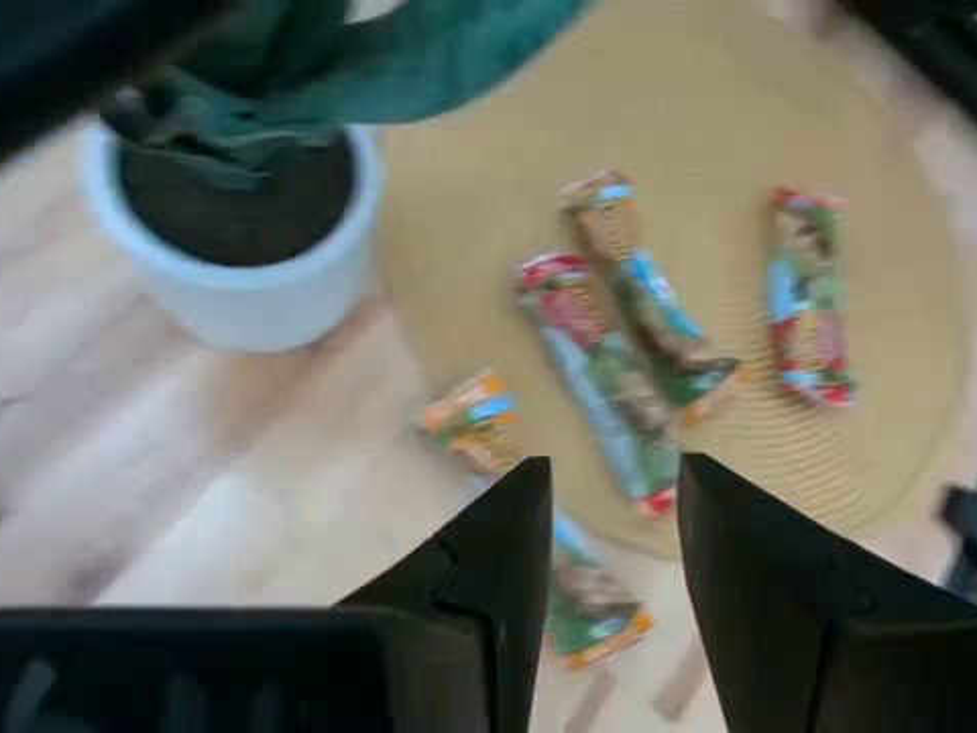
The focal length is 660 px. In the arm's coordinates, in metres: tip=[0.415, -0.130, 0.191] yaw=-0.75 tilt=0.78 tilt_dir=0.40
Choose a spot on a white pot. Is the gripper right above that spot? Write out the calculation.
White pot: pixel (255, 308)
Spot straight below the gripper: (414, 563)
Gap right in the picture: about -0.073 m
Gap up in the picture: about 0.084 m
Picture right, in the arm's axes = (cos(yaw), sin(yaw)) = (cos(-0.75), sin(-0.75)) = (0.732, -0.682)
Picture up, in the arm's axes = (-sin(yaw), cos(yaw)) = (0.682, 0.732)
Move = gap right * picture right + gap up * picture up = -0.073 * (0.732, -0.682) + 0.084 * (0.682, 0.732) = (0.004, 0.111) m
New position = tip + move = (0.415, -0.130) + (0.004, 0.111) = (0.419, -0.019) m
Distance to move = sqrt(0.004^2 + 0.111^2) = 0.111 m
Lined up (within 0.02 m)? 0.111 >= 0.02, so no
